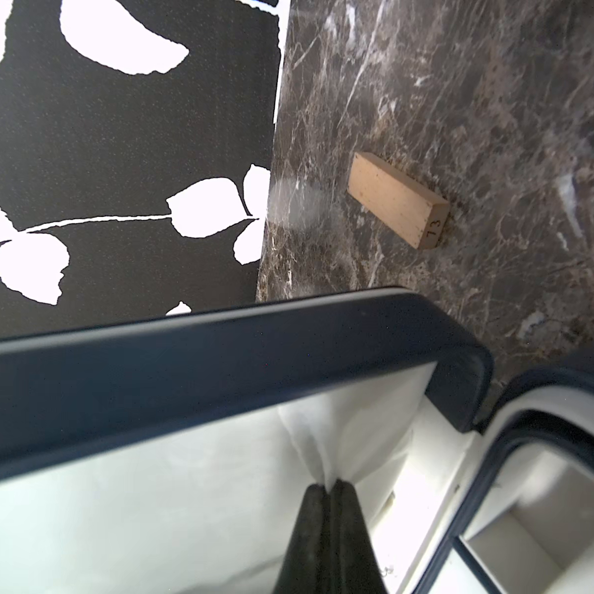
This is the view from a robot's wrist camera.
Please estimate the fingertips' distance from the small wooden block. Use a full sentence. The straight-line distance between the gripper tips and the small wooden block is 5.7 inches.
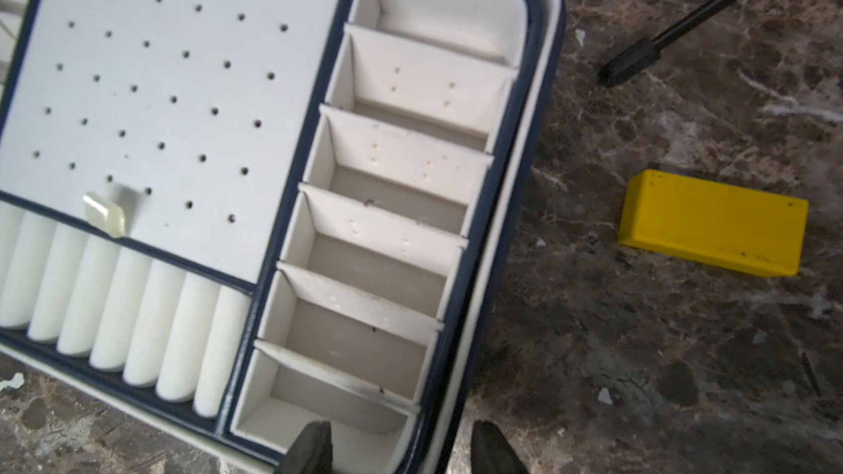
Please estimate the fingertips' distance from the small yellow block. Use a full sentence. The straight-line distance between the gripper tips and the small yellow block is 5.9 inches.
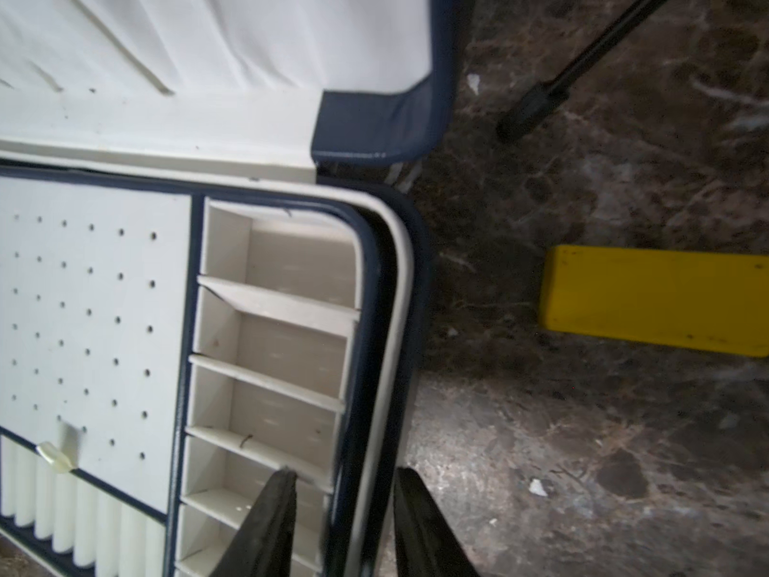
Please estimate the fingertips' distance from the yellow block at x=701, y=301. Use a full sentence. The straight-line distance between the gripper tips and the yellow block is 4.9 inches.
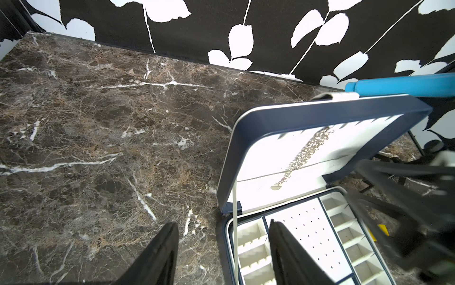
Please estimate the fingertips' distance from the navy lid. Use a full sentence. The straight-line distance between the gripper tips and the navy lid is 3.0 inches.
